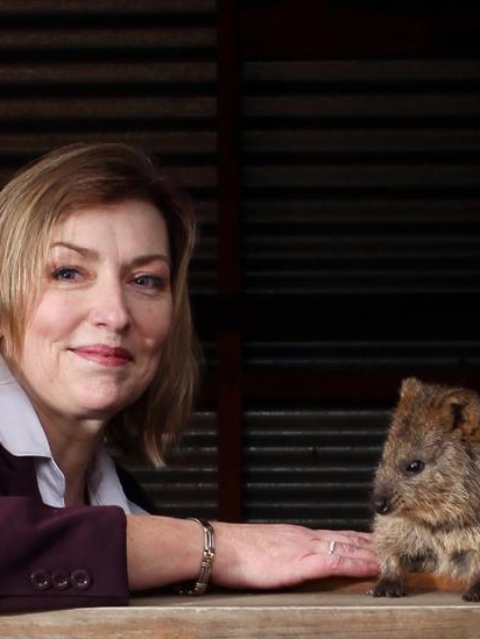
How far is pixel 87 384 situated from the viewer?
2.86 m

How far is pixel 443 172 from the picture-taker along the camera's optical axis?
7.92 m

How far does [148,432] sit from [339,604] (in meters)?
1.40

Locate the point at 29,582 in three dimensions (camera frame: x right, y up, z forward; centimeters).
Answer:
(-31, -38, 212)

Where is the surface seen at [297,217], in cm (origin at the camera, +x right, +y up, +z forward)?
(31, 55, 794)

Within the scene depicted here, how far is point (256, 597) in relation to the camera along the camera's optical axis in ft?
7.77

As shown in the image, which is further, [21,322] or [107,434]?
[107,434]

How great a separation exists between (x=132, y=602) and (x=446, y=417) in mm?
951

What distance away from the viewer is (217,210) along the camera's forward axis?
785 centimetres

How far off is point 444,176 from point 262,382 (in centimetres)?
148

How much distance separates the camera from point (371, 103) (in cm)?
792

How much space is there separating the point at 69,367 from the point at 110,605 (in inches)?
30.9

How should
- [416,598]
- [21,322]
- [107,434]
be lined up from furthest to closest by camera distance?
[107,434], [21,322], [416,598]

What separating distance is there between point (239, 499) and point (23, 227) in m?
4.98

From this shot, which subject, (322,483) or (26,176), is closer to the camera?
(26,176)

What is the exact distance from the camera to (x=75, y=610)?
2087 millimetres

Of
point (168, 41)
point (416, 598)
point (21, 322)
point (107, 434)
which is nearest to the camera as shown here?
point (416, 598)

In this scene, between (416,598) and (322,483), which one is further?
(322,483)

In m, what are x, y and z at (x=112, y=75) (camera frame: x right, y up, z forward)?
(-0.68, 1.31, 7.87)

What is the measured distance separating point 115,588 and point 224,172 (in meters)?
5.68

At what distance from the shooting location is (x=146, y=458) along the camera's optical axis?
3.55 meters

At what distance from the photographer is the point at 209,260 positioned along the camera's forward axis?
7976 millimetres

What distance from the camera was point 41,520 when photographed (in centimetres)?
217
